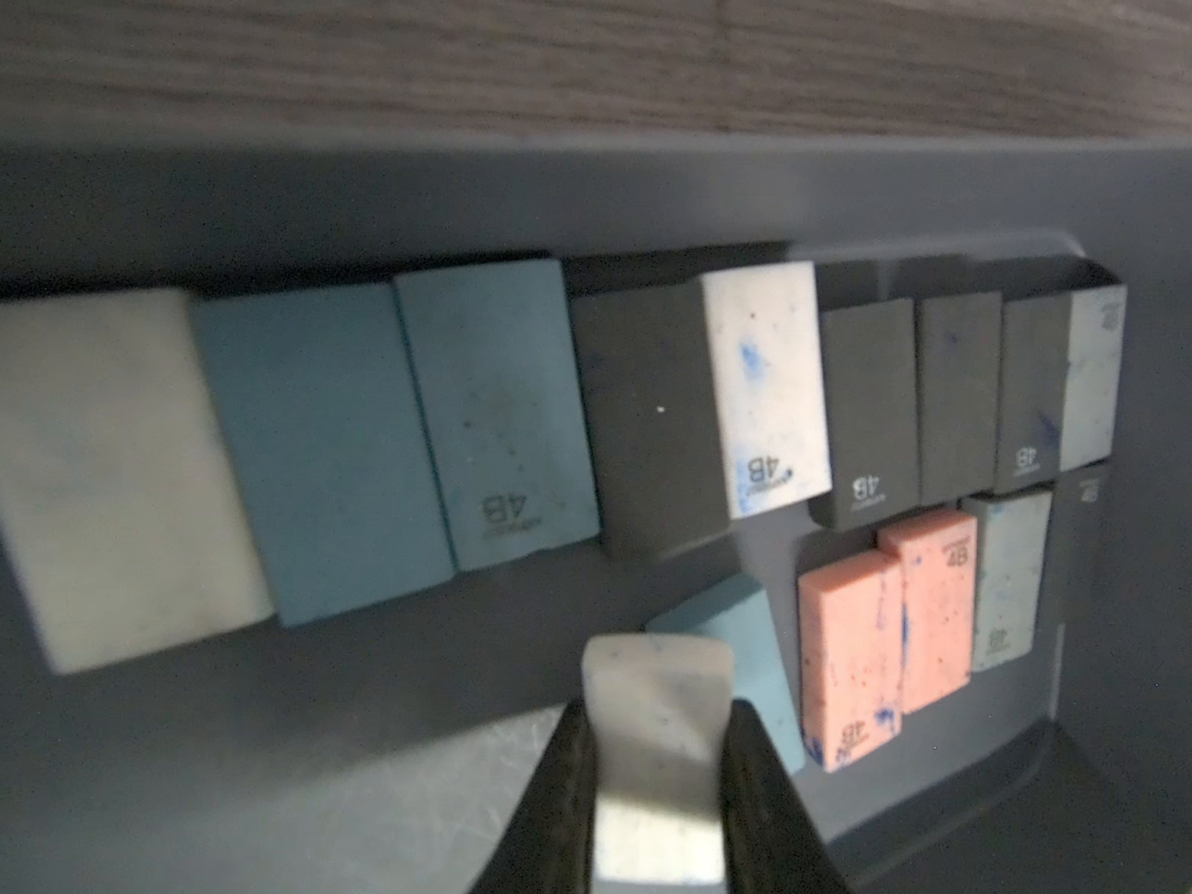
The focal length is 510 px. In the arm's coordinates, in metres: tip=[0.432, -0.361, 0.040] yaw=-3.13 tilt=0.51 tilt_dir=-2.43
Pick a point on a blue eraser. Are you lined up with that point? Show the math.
Blue eraser: pixel (485, 318)
Going straight down, the gripper lands at: (650, 734)
Offset right in the picture ≈ -0.025 m
Offset up in the picture ≈ 0.070 m
Picture right, in the arm's axes = (cos(yaw), sin(yaw)) = (cos(-3.13), sin(-3.13)) = (-1.000, -0.012)
Picture up, in the arm's axes = (-sin(yaw), cos(yaw)) = (0.012, -1.000)
Move = offset right × picture right + offset up × picture up = -0.025 × (-1.000, -0.012) + 0.070 × (0.012, -1.000) = (0.026, -0.070) m
New position = tip + move = (0.432, -0.361) + (0.026, -0.070) = (0.458, -0.431) m
Distance to move = √(0.026² + (-0.070)²) = 0.075 m
Lined up (within 0.02 m)? 0.075 ≥ 0.02, so no
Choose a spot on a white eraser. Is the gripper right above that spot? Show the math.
White eraser: pixel (659, 679)
Going straight down, the gripper lands at: (650, 734)
Offset right in the picture ≈ -0.004 m
Offset up in the picture ≈ 0.018 m
Picture right, in the arm's axes = (cos(yaw), sin(yaw)) = (cos(-3.13), sin(-3.13)) = (-1.000, -0.012)
Picture up, in the arm's axes = (-sin(yaw), cos(yaw)) = (0.012, -1.000)
Move = offset right × picture right + offset up × picture up = -0.004 × (-1.000, -0.012) + 0.018 × (0.012, -1.000) = (0.004, -0.018) m
New position = tip + move = (0.432, -0.361) + (0.004, -0.018) = (0.436, -0.379) m
Distance to move = √(0.004² + (-0.018)²) = 0.018 m
Lined up (within 0.02 m)? 0.018 < 0.02, so yes
